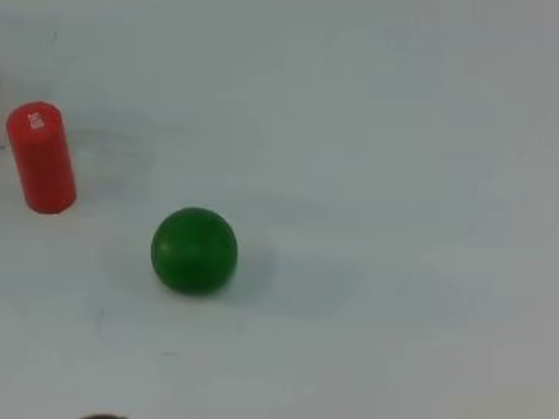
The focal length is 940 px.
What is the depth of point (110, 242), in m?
0.49
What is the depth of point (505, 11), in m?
0.60
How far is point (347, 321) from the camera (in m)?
0.45
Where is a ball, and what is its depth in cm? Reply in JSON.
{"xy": [194, 245], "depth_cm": 44.4}
